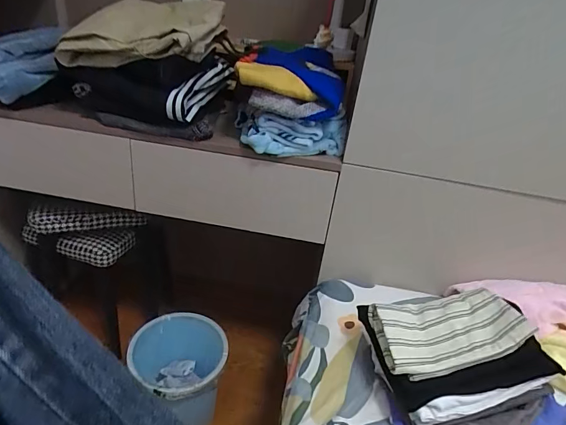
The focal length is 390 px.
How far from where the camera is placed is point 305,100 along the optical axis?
29.24 inches

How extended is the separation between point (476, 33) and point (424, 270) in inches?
24.69

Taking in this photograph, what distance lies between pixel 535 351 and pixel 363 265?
1.593ft

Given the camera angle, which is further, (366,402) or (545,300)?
(545,300)

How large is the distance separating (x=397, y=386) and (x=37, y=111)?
88.6 centimetres

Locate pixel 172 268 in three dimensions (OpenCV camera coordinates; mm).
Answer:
(-366, 187, 1288)

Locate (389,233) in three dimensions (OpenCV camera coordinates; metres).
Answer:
(0.257, 0.052, 0.946)

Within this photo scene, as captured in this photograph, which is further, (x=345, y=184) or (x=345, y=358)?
(x=345, y=184)

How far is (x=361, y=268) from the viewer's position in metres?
1.044

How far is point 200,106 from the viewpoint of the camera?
84.1 centimetres

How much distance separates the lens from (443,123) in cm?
65.4

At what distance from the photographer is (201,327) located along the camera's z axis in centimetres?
105.2

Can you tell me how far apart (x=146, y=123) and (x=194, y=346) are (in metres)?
0.573

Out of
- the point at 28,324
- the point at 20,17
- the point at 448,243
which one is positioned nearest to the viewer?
the point at 28,324

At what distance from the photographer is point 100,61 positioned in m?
0.751

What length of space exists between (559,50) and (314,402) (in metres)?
0.623

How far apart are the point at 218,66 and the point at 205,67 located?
59 mm

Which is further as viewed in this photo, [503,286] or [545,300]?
[503,286]

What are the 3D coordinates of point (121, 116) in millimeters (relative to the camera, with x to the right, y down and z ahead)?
(-342, -203, 815)

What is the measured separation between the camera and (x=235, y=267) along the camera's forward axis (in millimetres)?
1212

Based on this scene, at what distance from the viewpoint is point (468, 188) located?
0.792 meters

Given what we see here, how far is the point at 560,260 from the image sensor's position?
0.892 m

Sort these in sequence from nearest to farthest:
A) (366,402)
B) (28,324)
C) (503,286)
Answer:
(28,324), (366,402), (503,286)
